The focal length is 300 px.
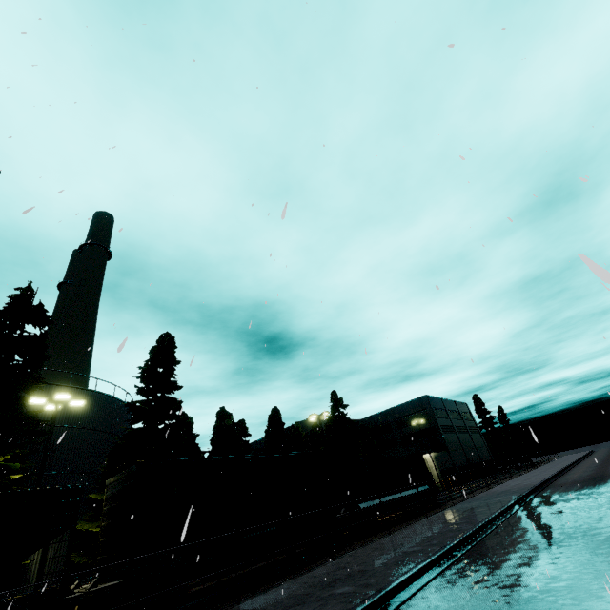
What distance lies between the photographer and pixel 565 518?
1305 cm

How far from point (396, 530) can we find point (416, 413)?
43.5m

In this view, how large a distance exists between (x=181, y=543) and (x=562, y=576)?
11812 millimetres

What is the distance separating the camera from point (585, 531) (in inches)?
419

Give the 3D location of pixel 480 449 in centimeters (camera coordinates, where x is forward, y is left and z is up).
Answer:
(6612, -3813, -3131)

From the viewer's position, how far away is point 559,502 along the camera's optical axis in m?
17.0

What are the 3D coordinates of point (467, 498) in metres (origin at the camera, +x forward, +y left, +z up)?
(28.45, -15.16, -18.01)

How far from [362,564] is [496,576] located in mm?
5347

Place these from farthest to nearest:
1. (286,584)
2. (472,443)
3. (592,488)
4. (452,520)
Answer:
1. (472,443)
2. (592,488)
3. (452,520)
4. (286,584)

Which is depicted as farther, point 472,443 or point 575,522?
point 472,443

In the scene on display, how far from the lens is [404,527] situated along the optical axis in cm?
2038

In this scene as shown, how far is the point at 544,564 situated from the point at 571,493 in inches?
614

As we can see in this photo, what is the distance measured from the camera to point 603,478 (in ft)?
72.7

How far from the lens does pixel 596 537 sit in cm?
977

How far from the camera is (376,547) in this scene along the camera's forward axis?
14758 mm

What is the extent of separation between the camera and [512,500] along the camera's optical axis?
1950 centimetres

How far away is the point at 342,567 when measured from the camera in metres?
12.2

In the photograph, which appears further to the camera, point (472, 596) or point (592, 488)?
point (592, 488)

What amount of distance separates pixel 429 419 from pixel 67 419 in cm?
5480

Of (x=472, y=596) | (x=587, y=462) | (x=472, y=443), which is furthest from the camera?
(x=472, y=443)

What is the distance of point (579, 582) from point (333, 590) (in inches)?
256

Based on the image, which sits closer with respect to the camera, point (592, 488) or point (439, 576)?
point (439, 576)

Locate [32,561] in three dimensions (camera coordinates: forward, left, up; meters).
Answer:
(18.31, 16.34, -15.42)
